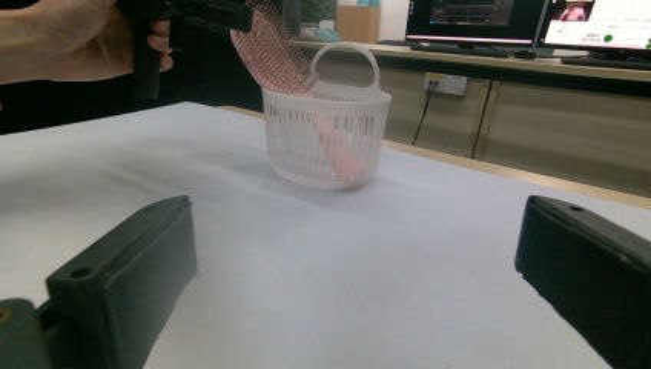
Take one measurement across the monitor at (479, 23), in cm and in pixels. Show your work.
Physical size ~ 59.0 cm
Opposite edges: (407, 23), (538, 23)
Apparent size = 538 - 407 = 131 px
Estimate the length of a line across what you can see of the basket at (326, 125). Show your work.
Physical size ~ 12.3 cm
Opposite edges: (266, 116), (386, 116)
Apparent size = 386 - 266 = 120 px
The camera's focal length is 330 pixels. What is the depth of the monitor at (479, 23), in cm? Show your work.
Distance = focal length * physical size / apparent size = 330 * 59.0 / 131 = 148.6 cm
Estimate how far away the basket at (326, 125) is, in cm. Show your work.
Distance = focal length * physical size / apparent size = 330 * 12.3 / 120 = 33.8 cm
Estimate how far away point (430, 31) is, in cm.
169.4
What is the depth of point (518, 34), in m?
1.496
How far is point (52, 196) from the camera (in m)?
0.318
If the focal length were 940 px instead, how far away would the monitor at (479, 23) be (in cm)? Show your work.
Distance = focal length * physical size / apparent size = 940 * 59.0 / 131 = 423.4 cm
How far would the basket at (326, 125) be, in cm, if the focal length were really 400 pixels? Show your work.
Distance = focal length * physical size / apparent size = 400 * 12.3 / 120 = 41.0 cm
